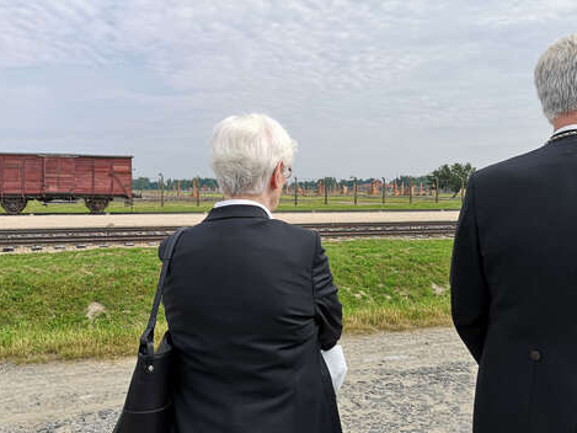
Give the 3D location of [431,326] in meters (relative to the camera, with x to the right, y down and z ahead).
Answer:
(1.88, 1.45, 6.71)

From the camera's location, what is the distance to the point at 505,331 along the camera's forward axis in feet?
6.10

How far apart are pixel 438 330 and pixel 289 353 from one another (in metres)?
5.15

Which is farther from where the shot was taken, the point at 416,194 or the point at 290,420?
the point at 416,194

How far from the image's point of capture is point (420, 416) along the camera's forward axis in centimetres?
397

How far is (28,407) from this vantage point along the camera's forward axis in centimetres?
403

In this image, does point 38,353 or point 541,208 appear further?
point 38,353

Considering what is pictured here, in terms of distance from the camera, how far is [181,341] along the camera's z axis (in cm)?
193

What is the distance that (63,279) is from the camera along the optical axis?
8.71 metres

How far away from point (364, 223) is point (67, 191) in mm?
16471

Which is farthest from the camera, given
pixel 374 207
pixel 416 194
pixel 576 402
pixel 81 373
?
pixel 416 194

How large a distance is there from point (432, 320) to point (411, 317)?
0.28 meters

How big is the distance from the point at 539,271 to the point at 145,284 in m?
8.04

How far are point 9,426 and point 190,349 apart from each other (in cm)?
268

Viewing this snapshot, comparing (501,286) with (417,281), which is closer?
(501,286)

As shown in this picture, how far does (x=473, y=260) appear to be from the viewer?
196 centimetres

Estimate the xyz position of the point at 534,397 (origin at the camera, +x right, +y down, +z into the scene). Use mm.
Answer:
(853, 630, 1771)

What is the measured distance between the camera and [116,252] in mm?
11320

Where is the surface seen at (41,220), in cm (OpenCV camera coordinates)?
(-1054, 19, 2148)

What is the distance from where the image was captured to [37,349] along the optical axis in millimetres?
5366

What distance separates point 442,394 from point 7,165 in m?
27.1

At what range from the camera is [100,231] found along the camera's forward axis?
1678cm

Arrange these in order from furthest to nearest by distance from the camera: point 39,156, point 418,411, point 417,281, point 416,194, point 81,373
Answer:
point 416,194 > point 39,156 > point 417,281 > point 81,373 > point 418,411
